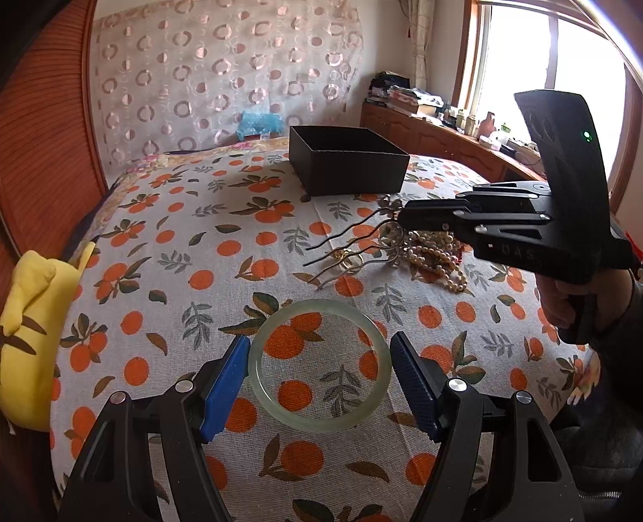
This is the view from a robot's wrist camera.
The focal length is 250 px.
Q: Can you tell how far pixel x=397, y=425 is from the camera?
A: ~11.8cm.
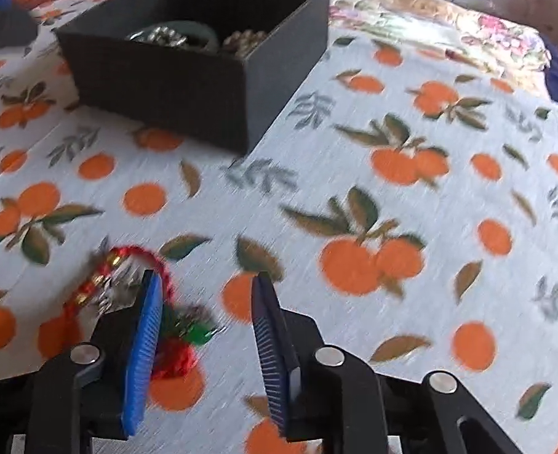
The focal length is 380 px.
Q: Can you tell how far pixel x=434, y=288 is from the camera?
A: ~14.8cm.
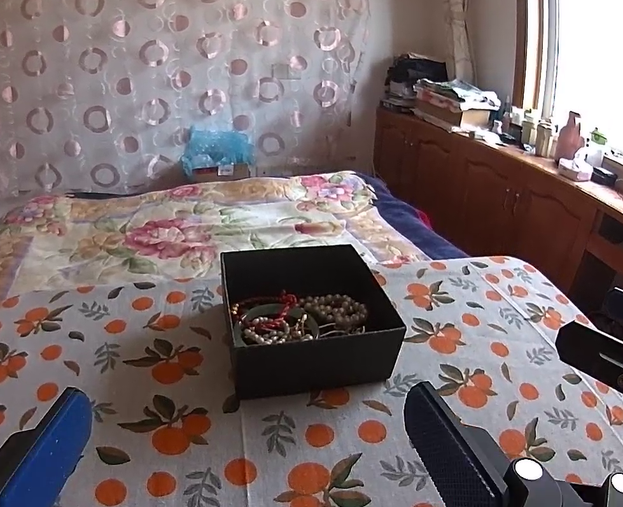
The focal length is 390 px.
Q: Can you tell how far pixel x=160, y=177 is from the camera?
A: ~199.9cm.
